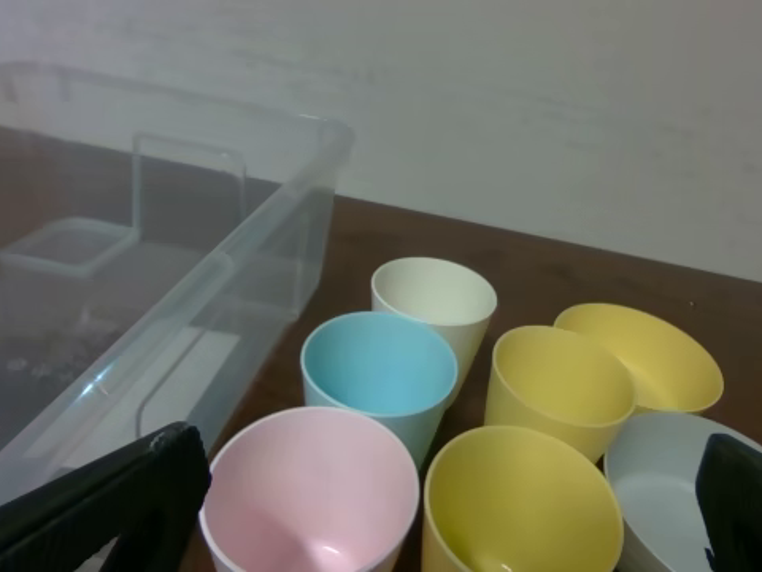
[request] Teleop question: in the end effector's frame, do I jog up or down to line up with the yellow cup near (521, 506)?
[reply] down
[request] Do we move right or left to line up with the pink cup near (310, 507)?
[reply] left
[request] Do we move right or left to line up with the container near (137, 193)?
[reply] left
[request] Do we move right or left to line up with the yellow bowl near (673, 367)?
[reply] right
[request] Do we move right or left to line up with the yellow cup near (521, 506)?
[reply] right
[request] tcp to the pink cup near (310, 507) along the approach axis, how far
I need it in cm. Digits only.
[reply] 10.2
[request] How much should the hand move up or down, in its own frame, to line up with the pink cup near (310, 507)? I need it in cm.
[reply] 12.2 down
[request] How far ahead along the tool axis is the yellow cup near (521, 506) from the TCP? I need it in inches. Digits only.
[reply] 4.1
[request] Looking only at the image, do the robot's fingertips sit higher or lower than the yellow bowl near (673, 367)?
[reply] lower
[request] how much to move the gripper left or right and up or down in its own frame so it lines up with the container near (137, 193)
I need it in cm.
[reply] 26.4 left / 3.9 down
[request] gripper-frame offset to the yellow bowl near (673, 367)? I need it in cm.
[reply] 17.4 right / 15.1 down / 26.2 forward
